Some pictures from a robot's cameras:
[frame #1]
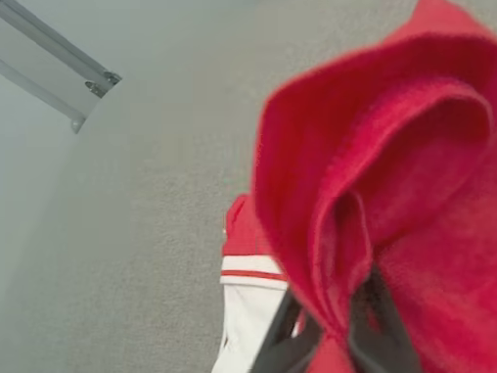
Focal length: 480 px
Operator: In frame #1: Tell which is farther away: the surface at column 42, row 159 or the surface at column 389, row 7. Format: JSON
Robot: {"value": "surface at column 42, row 159"}
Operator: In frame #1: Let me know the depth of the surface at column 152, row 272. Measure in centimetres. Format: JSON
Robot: {"value_cm": 38}
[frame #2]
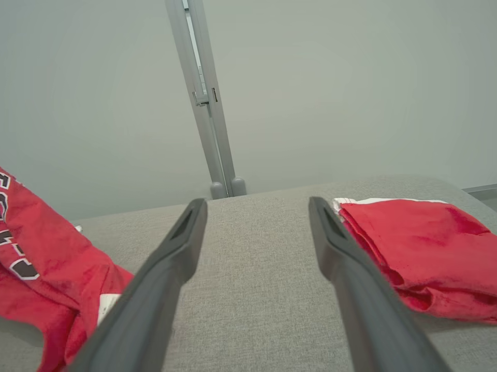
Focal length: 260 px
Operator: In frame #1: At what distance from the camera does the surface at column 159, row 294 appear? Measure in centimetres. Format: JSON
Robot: {"value_cm": 36}
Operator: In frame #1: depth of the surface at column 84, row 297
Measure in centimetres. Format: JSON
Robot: {"value_cm": 43}
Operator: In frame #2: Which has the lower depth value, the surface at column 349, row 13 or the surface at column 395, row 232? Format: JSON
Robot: {"value": "surface at column 395, row 232"}
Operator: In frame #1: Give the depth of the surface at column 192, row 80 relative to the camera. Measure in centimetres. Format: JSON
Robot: {"value_cm": 50}
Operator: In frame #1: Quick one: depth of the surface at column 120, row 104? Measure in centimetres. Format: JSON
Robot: {"value_cm": 61}
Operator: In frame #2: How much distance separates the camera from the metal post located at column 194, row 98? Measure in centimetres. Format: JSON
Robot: {"value_cm": 52}
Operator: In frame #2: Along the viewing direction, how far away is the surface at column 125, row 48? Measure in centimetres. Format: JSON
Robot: {"value_cm": 48}
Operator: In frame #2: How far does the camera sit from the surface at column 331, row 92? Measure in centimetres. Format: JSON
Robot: {"value_cm": 54}
